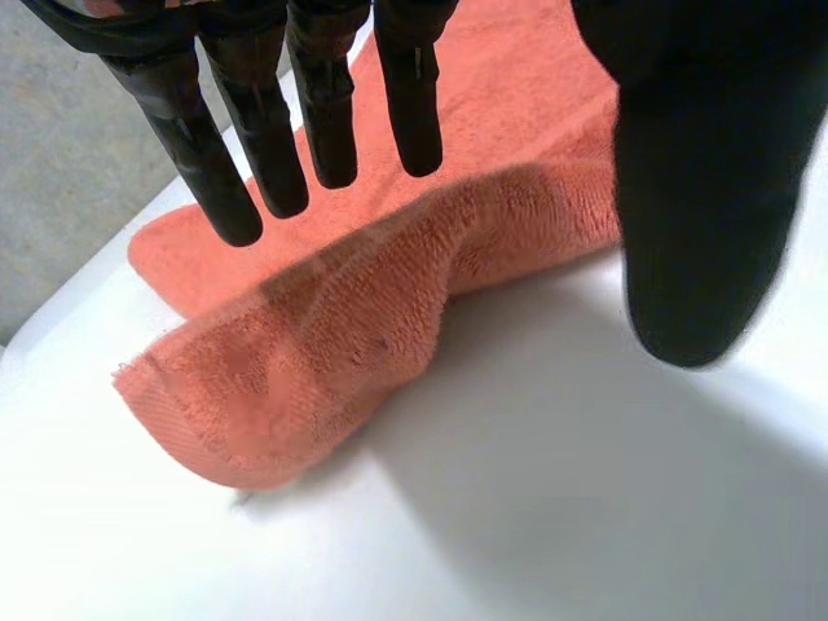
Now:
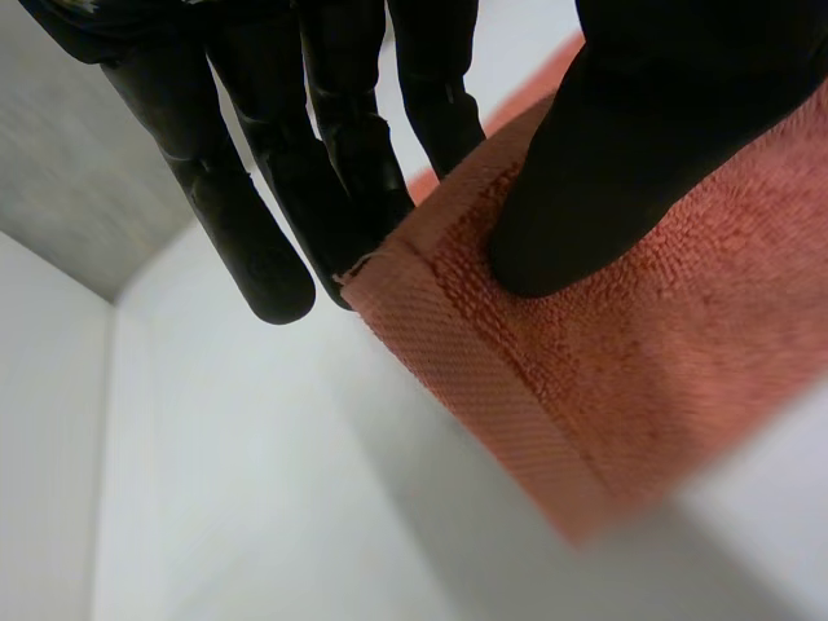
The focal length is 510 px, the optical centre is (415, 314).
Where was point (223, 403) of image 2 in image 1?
[51, 465]
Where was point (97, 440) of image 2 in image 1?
out of view
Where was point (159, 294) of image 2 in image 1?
[42, 335]
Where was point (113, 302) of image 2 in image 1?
[6, 344]
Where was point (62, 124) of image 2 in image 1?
out of view
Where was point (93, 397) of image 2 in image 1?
out of view
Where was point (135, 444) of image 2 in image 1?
out of view
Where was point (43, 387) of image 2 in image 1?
out of view
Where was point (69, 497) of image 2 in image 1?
out of view
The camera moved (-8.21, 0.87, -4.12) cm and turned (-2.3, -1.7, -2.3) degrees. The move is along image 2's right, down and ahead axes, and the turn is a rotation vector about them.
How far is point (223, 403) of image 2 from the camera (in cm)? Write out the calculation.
Same point in image 1: (51, 465)
Lens distortion: small
With the camera's turn undone = (51, 465) rotated by (2.3, 1.7, 2.3) degrees = (72, 426)
Disparity in x = 72 - 223 = -151 px
Pixels from centre = 72 - 415 = -343 px
Depth = (focal length × move right - pixels from centre × move ahead) / disparity = (510 × (-8.21) - (-343) × (-4.12)) / (-151) = (-4187.1 - 1413.16) / (-151) = -5600.26 / (-151) = 37.1 cm
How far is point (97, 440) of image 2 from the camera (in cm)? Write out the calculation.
Same point in image 1: out of view, so can't triangulate
Depth by eye ≈ 44.3 cm
